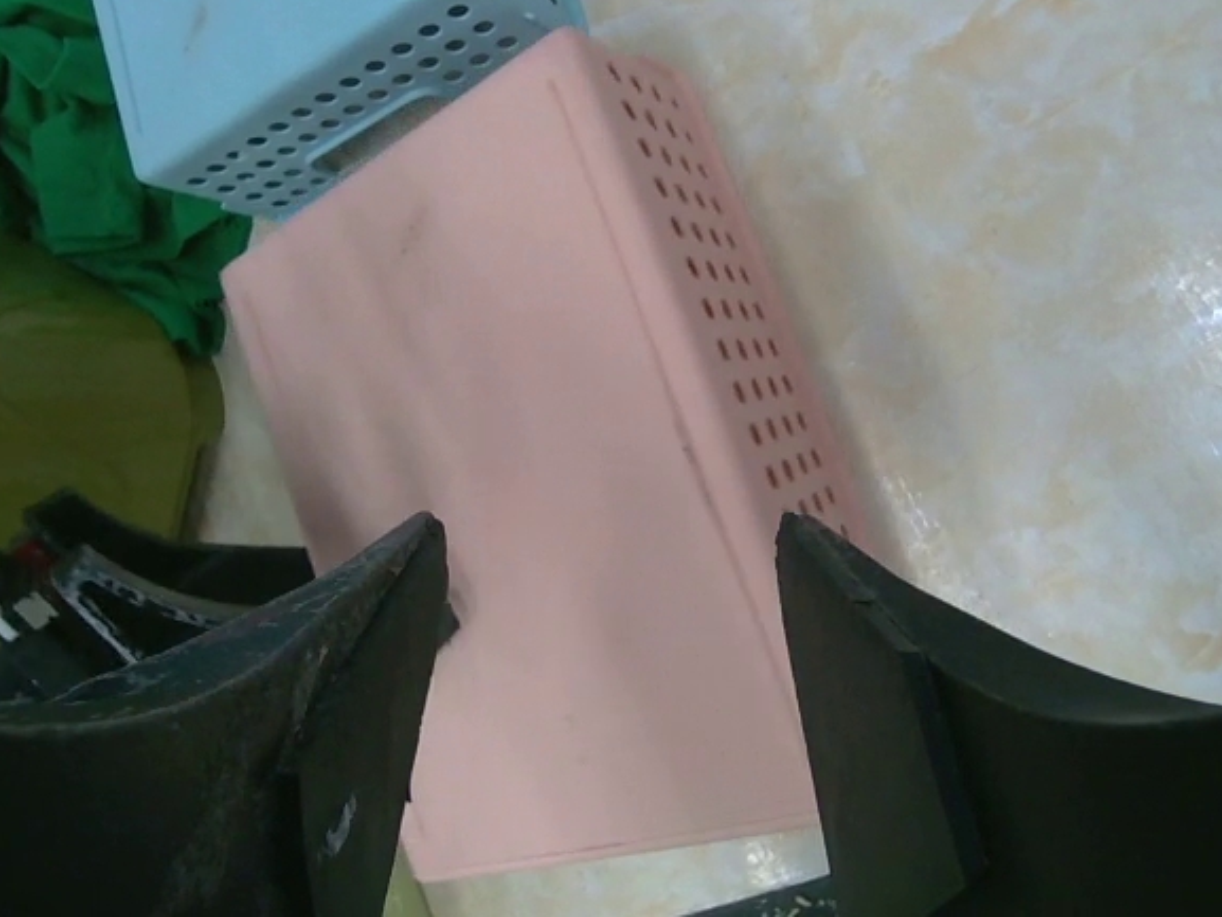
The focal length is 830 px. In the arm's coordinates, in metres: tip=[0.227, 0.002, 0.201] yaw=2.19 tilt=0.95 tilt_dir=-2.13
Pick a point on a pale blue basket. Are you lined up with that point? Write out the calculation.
Pale blue basket: pixel (272, 26)
Where the gripper would land if it went straight down: (856, 460)
Offset right in the image ≈ -0.208 m
Offset up in the image ≈ 0.168 m
Image right, in the arm's axes = (cos(yaw), sin(yaw)) = (cos(2.19), sin(2.19)) = (-0.580, 0.814)
Image up, in the arm's axes = (-sin(yaw), cos(yaw)) = (-0.814, -0.580)
Move = offset right · image right + offset up · image up = -0.208 · (-0.580, 0.814) + 0.168 · (-0.814, -0.580) = (-0.016, -0.267) m
New position = tip + move = (0.227, 0.002) + (-0.016, -0.267) = (0.211, -0.265) m
Distance to move = √((-0.016)² + (-0.267)²) = 0.267 m
Lined up (within 0.02 m)? 0.267 ≥ 0.02, so no
